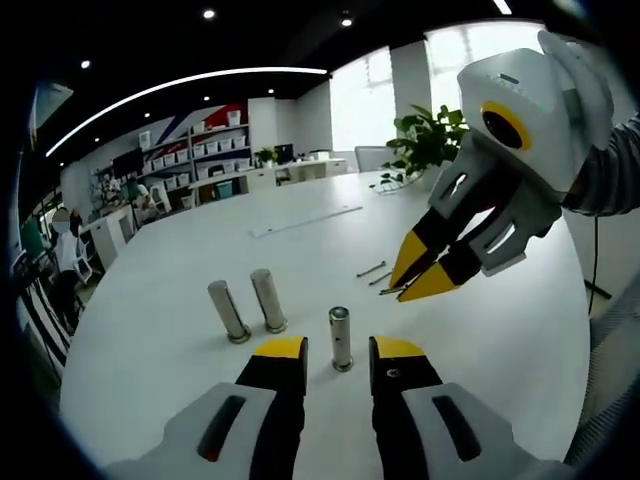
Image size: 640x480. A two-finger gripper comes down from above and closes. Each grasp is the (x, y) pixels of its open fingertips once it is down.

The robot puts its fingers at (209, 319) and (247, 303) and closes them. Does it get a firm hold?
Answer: Yes

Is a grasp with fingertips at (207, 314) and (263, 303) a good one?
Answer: No

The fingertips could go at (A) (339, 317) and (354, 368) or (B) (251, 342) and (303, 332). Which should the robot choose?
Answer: A

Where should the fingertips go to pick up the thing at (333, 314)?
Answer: [[303, 348], [376, 333]]

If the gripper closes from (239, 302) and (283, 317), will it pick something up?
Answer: No

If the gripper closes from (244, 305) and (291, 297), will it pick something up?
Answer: Yes

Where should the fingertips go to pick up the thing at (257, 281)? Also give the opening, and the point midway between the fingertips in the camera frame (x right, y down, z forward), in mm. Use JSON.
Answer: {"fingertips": [[248, 307], [288, 296]], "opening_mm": 41, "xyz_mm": [-61, 53, 188]}

